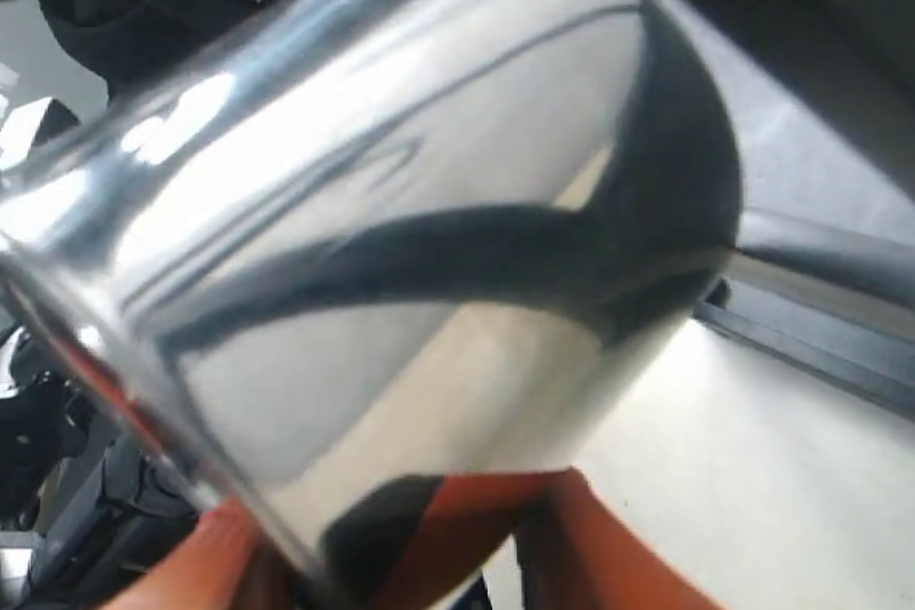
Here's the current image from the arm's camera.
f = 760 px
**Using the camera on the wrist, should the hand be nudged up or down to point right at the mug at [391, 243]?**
up

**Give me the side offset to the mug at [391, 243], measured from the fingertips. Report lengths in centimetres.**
left 0.3 cm

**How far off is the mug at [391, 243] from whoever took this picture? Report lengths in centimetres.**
8.0 cm

